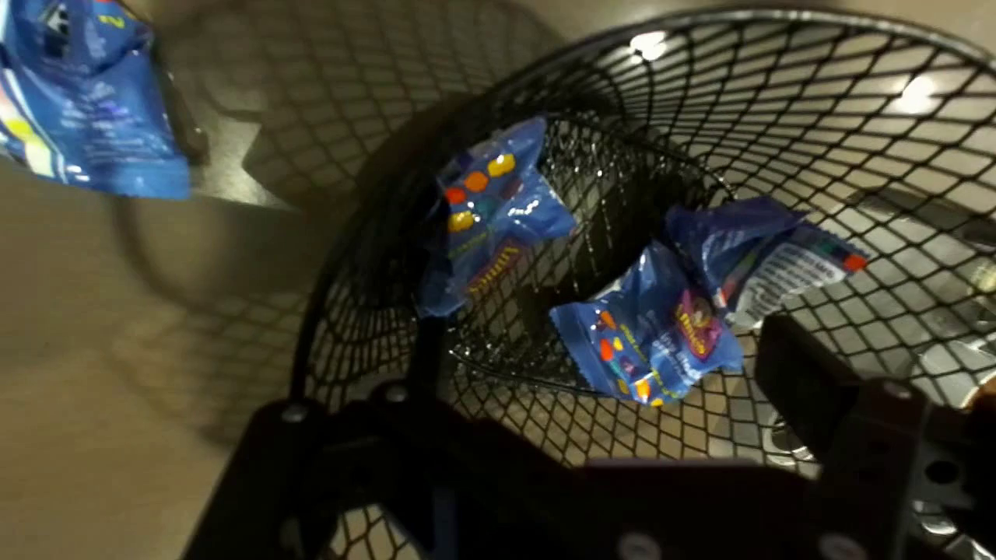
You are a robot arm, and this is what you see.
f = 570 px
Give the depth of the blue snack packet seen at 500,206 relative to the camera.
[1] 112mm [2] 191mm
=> [2]
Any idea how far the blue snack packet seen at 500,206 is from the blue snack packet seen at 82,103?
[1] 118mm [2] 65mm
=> [1]
